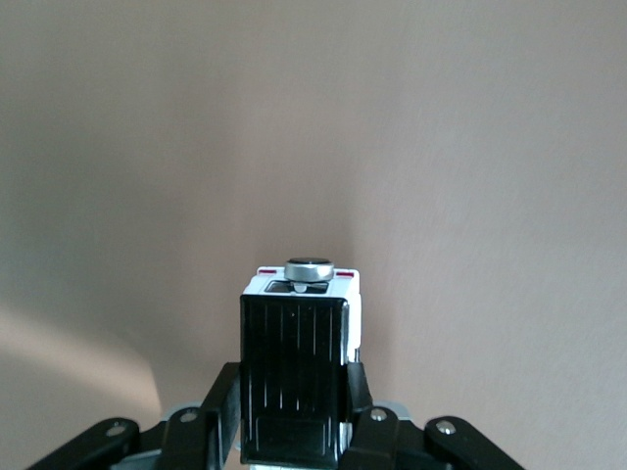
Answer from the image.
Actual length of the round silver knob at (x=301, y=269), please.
The longest visible dimension of the round silver knob at (x=301, y=269) is 2 cm.
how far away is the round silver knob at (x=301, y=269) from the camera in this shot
The distance from the camera to the round silver knob at (x=301, y=269) is 16 cm.
